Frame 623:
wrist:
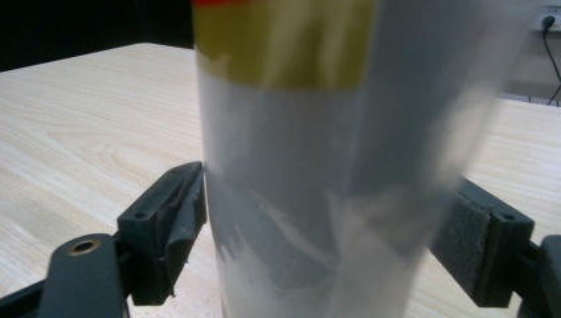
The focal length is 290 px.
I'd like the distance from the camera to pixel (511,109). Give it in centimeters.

38.9

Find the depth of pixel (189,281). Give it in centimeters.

16.2

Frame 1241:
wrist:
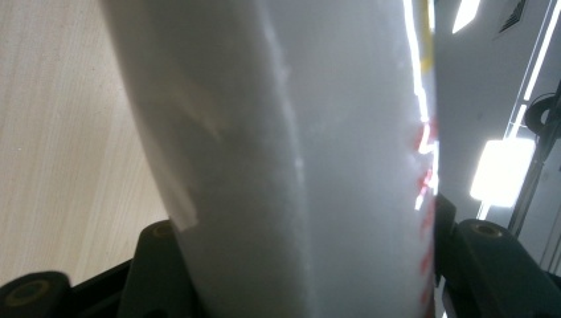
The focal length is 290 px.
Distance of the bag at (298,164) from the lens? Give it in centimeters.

5.3

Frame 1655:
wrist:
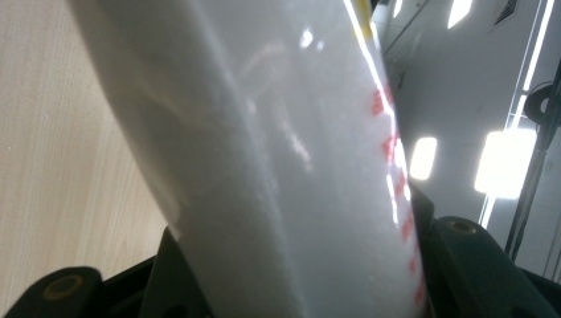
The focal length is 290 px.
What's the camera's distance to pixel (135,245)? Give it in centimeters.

33.6

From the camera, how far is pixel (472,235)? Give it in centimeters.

6.9

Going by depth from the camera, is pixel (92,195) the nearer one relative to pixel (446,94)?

yes

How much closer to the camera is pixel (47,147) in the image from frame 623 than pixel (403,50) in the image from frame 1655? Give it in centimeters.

252.0

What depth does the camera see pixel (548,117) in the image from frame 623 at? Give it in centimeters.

37.1

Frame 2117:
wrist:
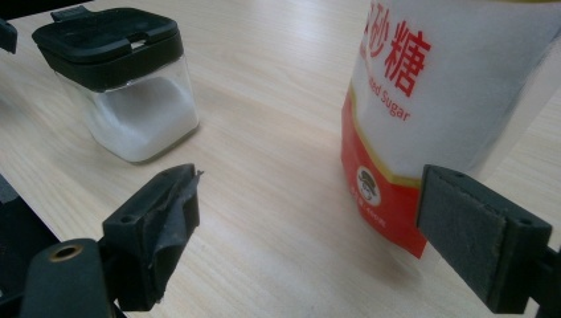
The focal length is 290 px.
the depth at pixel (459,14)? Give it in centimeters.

8.5

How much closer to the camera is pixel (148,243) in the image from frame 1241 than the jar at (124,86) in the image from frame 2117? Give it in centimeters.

10.9

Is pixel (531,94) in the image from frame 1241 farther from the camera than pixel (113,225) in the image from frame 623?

yes

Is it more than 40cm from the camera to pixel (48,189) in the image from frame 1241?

no

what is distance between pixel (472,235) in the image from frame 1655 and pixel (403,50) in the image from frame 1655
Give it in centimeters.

315.8

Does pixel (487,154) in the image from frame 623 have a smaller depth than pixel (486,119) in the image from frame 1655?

yes

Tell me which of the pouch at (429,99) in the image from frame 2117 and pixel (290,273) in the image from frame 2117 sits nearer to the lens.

pouch at (429,99) in the image from frame 2117

